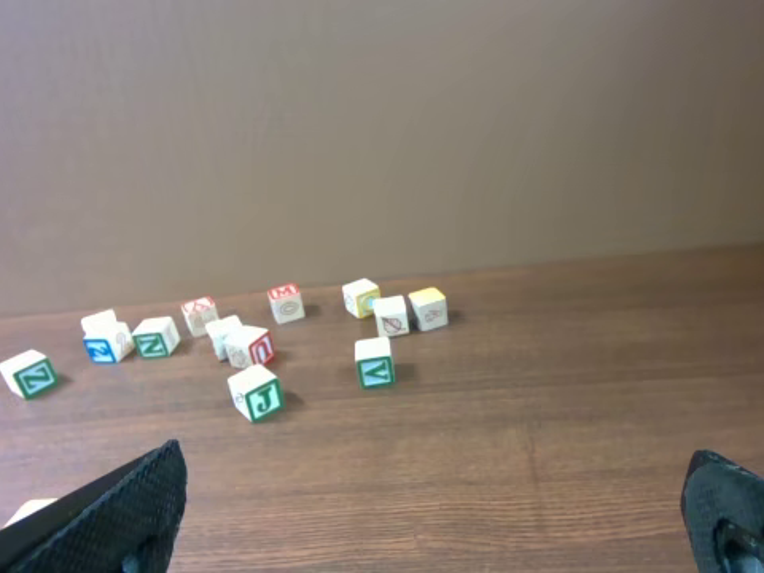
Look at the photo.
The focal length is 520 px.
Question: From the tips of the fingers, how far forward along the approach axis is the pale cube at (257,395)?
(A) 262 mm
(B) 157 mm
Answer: A

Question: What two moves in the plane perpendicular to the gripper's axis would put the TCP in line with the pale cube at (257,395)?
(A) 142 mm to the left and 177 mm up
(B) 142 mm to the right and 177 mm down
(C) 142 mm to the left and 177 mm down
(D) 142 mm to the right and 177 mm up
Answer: C

